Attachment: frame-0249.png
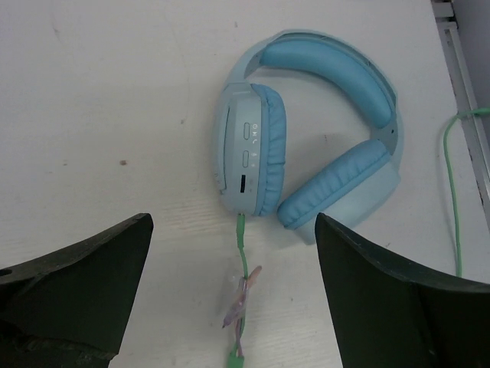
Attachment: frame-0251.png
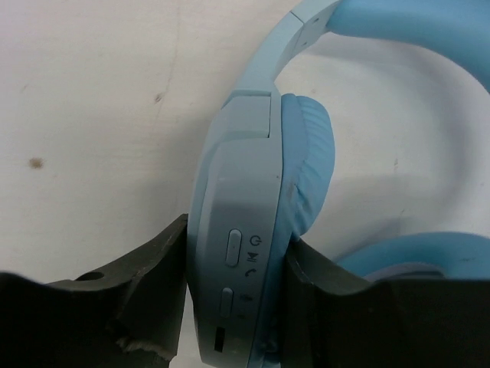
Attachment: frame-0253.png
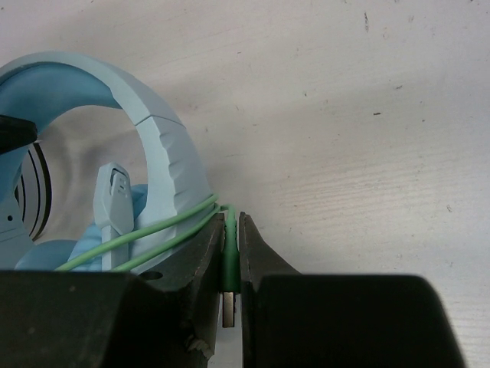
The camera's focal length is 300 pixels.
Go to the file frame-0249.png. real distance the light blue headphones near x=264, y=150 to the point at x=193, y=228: 12 centimetres
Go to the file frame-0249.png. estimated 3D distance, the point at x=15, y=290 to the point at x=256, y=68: 30 centimetres
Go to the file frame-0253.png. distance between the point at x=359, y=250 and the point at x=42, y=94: 21 centimetres
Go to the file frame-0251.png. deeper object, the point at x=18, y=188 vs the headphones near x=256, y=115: The point at x=18, y=188
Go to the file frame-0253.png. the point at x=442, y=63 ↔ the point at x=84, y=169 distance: 30 centimetres
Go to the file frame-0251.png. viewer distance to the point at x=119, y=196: 17 centimetres
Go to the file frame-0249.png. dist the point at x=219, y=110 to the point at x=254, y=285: 17 centimetres
